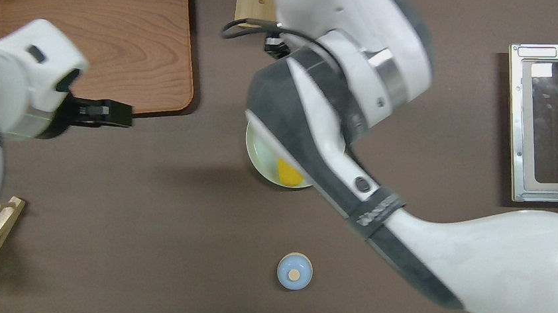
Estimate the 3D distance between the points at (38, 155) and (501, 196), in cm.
86.5
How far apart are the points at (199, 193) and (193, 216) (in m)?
0.042
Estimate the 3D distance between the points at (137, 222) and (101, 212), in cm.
6.7
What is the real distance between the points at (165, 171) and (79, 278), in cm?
24.1
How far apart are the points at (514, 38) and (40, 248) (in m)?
0.965
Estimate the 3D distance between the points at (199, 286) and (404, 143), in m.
0.459
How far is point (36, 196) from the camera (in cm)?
84.1
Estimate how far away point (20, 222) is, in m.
0.835
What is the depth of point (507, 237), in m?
0.347
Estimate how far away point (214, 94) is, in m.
0.858
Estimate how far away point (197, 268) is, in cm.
83.3
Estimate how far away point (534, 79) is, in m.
0.850
